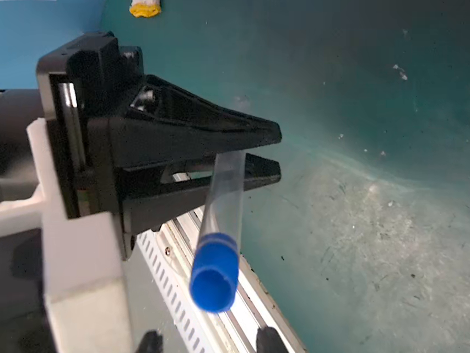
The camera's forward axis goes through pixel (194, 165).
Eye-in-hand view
Question: What is the camera-relative position of the blue stopper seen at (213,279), in inches, with the axes x right, y down, z forward?
Answer: (0.1, 1.4, 4.2)

